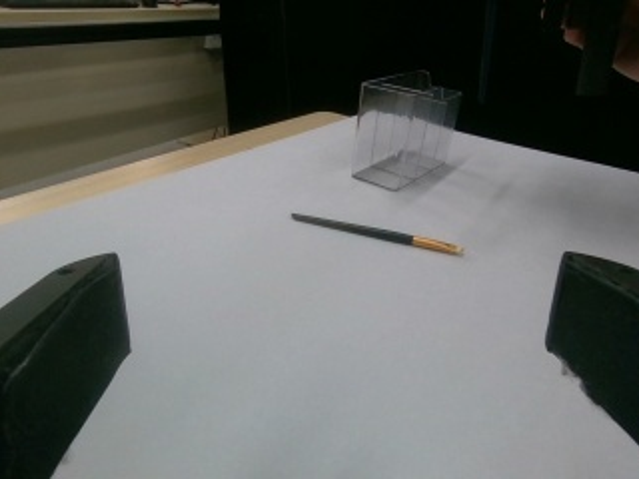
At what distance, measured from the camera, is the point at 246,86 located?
56.31 inches

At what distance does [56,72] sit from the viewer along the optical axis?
1.315 metres

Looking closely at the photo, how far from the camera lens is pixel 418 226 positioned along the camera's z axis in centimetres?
39.7

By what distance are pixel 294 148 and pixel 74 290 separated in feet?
1.638

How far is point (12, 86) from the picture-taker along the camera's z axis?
4.038 ft

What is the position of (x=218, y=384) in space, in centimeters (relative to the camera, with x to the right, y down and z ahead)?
(-5.4, 7.8, 22.9)

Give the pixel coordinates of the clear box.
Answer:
[404, 128]

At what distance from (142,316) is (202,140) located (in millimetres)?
1768

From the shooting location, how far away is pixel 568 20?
1.243 feet

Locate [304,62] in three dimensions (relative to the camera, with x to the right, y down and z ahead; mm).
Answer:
(-51, -590, 1444)

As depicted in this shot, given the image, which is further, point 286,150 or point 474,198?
point 286,150

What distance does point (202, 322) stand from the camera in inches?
10.54

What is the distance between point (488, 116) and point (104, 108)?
49.25 inches

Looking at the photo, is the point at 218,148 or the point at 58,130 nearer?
the point at 218,148

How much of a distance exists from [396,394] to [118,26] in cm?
117.4

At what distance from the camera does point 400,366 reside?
25.1cm

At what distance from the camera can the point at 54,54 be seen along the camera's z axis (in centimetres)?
129.5

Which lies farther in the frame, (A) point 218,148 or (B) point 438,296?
(A) point 218,148
